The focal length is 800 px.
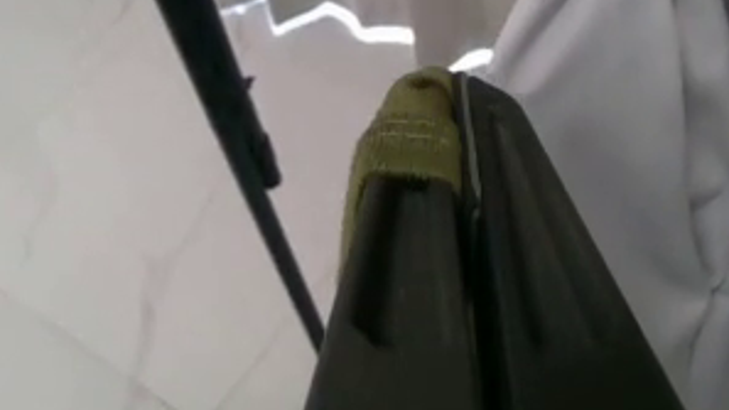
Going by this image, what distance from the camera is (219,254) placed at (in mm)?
1353

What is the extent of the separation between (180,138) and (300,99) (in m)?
0.246

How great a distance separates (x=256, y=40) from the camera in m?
1.699

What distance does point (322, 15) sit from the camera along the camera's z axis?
1694mm

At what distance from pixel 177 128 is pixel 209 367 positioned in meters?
0.544

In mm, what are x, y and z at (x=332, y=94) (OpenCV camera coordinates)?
(-64, -220, 1550)

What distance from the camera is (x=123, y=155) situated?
5.062ft

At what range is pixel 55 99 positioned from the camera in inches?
66.69

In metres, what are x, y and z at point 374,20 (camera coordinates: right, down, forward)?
(0.019, -0.379, 1.596)

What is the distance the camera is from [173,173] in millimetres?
1491

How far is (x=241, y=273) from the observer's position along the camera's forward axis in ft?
4.327

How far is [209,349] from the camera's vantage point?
1.238 metres

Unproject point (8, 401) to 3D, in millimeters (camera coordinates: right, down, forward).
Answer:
(-539, 295, 1238)

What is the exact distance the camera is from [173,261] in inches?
53.46

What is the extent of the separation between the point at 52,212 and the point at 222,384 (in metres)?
0.523
